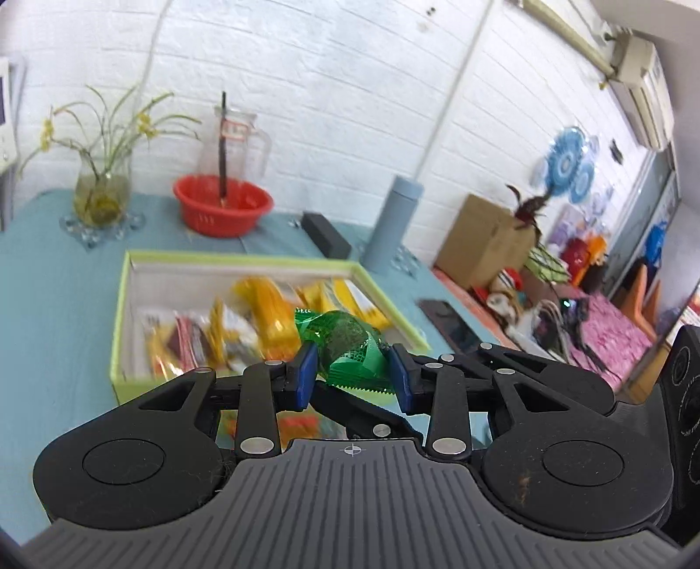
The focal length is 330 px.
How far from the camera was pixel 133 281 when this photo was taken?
0.28m

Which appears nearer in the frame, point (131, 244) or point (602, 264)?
point (131, 244)

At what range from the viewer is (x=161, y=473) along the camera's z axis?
4.6cm

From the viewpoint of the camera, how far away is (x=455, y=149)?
825 mm

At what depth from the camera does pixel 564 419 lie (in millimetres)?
62

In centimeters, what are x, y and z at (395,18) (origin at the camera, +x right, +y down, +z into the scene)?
(8.5, -56.1, 55.0)

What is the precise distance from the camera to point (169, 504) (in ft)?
0.13

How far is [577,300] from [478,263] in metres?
0.37

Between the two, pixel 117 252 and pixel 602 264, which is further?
pixel 602 264

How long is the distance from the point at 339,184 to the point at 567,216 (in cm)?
115.2

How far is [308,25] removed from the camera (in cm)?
50.0

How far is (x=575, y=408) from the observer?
6.6cm

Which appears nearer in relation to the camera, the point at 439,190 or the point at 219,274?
the point at 219,274

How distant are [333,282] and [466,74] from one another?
26.86 inches

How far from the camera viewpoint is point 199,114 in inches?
20.59

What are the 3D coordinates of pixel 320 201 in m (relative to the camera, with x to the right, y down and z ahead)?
(-0.087, -0.172, 0.756)

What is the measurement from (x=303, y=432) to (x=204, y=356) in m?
0.11

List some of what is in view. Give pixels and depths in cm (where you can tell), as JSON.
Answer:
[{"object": "phone", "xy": [451, 320], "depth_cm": 56.9}, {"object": "glass jug", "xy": [236, 131]}, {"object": "lime-green box", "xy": [245, 258], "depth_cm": 34.4}, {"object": "red basin", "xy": [223, 210]}, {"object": "black case", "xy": [326, 234], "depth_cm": 63.4}, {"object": "blue-grey bottle", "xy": [394, 223], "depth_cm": 60.0}]
